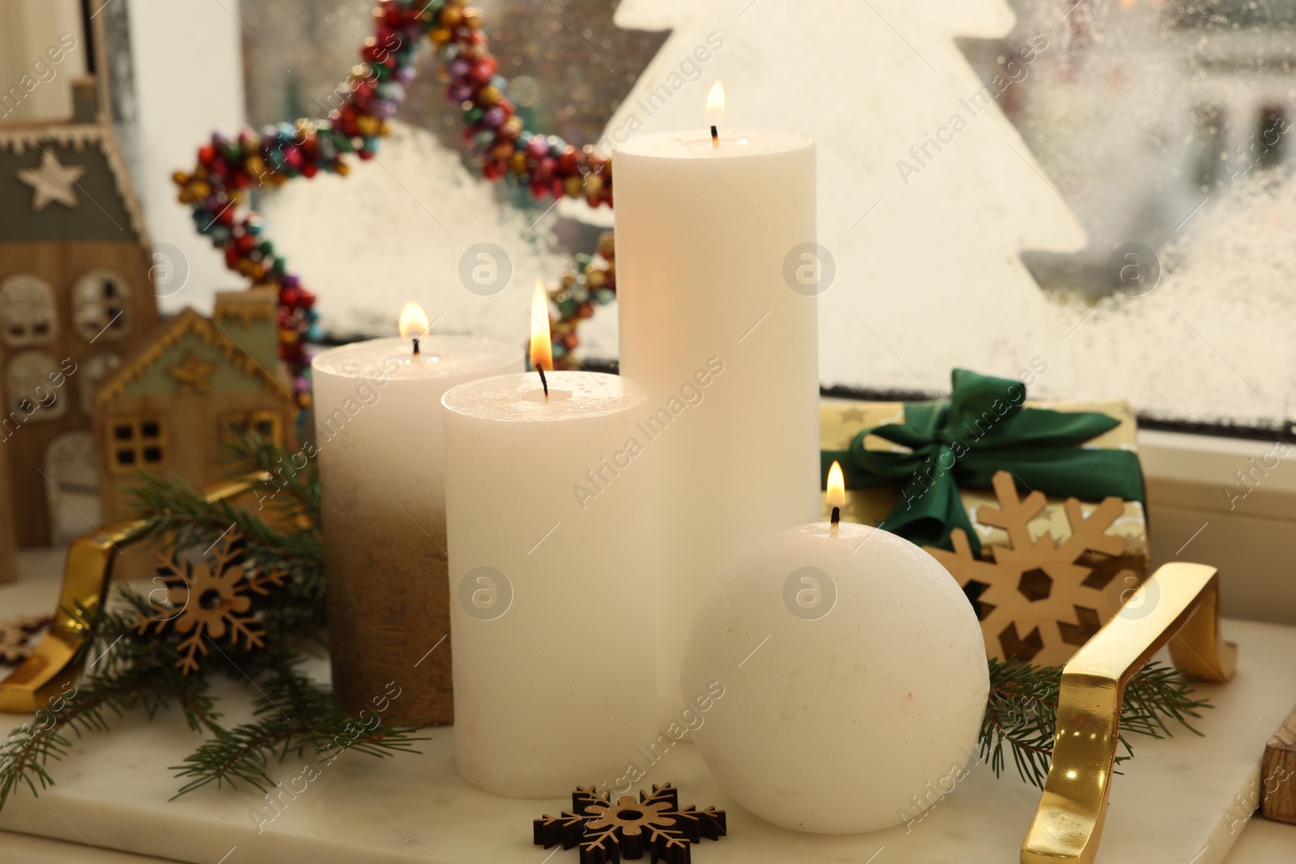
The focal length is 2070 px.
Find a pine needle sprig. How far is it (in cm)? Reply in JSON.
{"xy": [289, 734], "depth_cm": 72.0}
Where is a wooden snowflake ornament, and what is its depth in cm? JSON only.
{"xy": [1037, 578], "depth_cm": 77.4}
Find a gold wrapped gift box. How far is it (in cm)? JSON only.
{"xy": [1042, 596], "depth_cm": 77.6}
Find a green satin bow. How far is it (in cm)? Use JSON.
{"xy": [984, 453], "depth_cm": 81.3}
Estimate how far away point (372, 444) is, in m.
0.721
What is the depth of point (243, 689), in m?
0.781
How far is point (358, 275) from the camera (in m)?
1.065
